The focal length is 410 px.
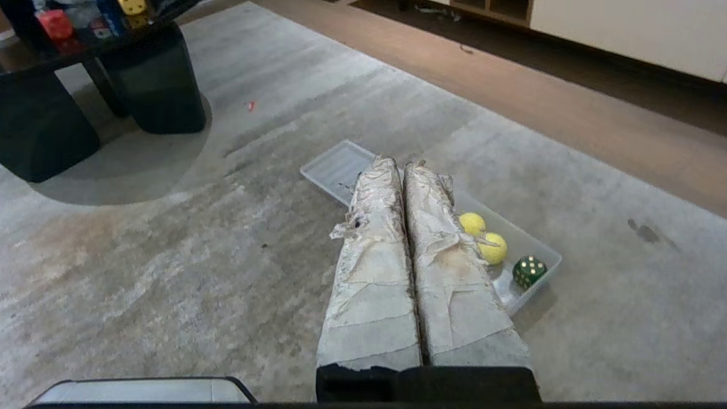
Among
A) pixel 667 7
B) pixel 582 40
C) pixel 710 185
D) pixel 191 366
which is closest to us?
pixel 191 366

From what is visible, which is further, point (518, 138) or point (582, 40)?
point (582, 40)

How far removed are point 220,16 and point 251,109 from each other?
1.05 meters

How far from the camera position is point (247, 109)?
4.709 feet

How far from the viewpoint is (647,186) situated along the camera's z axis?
98.5 cm

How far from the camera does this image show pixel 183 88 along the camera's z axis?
1232 millimetres

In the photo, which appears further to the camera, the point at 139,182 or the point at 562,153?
the point at 139,182

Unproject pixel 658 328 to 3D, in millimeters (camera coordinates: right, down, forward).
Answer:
(546, 230, 740)

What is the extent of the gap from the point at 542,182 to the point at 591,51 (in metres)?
0.77

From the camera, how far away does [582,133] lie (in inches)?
45.25

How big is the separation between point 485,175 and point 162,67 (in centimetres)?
97.8

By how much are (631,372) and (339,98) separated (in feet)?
3.69

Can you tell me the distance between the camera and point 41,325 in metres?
0.89

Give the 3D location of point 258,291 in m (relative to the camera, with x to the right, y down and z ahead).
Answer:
(-0.231, 0.191, 0.888)

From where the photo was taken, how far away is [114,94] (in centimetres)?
143.7

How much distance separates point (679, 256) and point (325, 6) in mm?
1909

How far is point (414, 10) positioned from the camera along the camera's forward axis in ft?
6.33

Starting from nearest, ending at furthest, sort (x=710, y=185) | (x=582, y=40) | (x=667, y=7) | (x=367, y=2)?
(x=710, y=185)
(x=667, y=7)
(x=582, y=40)
(x=367, y=2)

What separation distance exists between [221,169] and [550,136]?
971 millimetres

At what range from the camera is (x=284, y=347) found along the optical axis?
0.79 meters

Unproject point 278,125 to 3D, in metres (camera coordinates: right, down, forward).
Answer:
(-0.286, -0.263, 1.340)

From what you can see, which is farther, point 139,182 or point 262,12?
point 262,12

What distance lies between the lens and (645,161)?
1046 millimetres
